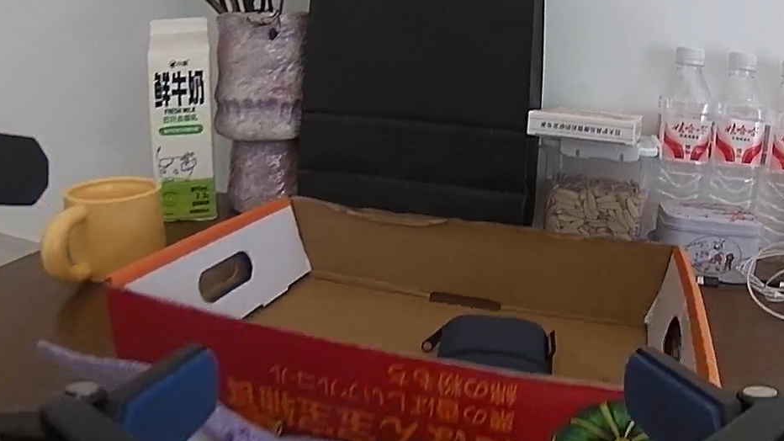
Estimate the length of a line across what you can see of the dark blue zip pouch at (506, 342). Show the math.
Physical size: about 7.7 cm
Edges: (435, 331), (554, 351)
Size in pixels = sqrt((554 - 435)^2 + (351 - 331)^2) = 121 px
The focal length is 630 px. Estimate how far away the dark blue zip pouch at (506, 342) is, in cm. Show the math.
Depth = focal length * physical size / size in pixels = 630 * 7.7 / 121 = 40.1 cm
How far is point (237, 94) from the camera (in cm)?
68.1
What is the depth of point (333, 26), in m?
0.65
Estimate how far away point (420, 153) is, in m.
0.65
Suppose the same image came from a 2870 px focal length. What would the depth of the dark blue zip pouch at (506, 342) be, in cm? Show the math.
Depth = focal length * physical size / size in pixels = 2870 * 7.7 / 121 = 182.6 cm
